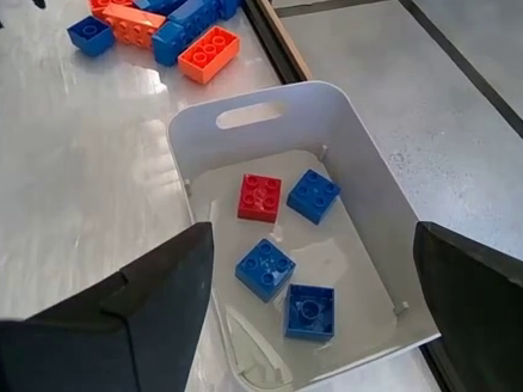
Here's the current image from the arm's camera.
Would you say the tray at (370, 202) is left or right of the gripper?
right
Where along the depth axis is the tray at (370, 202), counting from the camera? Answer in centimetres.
28.9
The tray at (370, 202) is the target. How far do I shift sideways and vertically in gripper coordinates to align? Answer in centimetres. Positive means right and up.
[6.1, -6.3]
